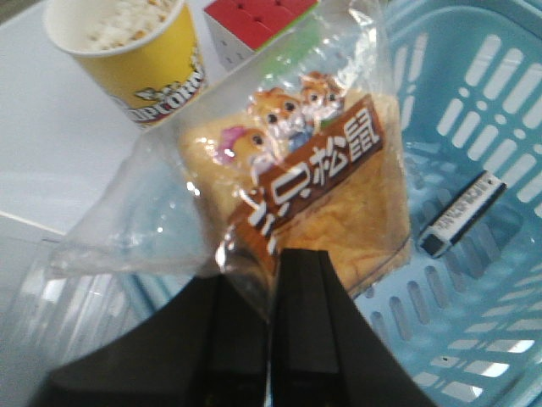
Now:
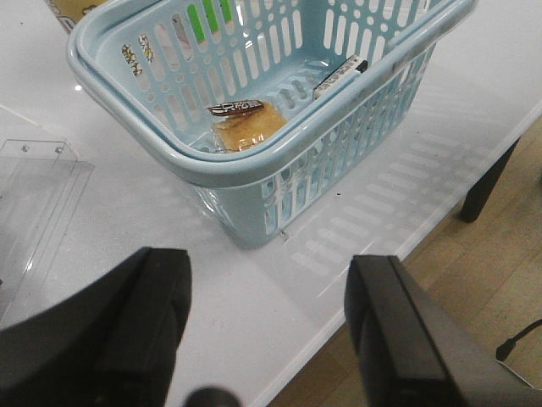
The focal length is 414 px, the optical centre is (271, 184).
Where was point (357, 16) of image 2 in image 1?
[500, 122]
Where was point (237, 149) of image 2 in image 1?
hidden
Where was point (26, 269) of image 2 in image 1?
out of view
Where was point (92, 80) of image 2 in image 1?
hidden
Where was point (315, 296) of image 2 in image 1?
out of view
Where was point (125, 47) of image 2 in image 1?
hidden
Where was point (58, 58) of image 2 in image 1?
[103, 105]
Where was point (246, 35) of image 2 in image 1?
hidden
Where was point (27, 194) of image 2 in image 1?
[72, 302]
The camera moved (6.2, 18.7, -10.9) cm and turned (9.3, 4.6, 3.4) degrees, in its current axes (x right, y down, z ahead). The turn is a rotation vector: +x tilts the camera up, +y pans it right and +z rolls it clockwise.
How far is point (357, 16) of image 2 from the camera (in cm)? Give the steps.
Same point in image 1: (500, 122)
Lens distortion: small
Without the rotation = (500, 122) rotated by (-9.3, -4.6, -3.4) degrees = (454, 179)
Shift in y = 179 − 16 = 163 px
Pixels from centre = 179 − 184 = -5 px
Depth = (focal length × move down − pixels from centre × move ahead) ÷ shift = (414 × 18.7 − (-5) × (-10.9)) ÷ 163 = (7741.8 − 54.5) ÷ 163 = 7687.3 ÷ 163 = 47.2 cm
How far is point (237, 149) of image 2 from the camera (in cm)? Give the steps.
Same point in image 1: hidden, so can't triangulate
Depth ≈ 42.6 cm
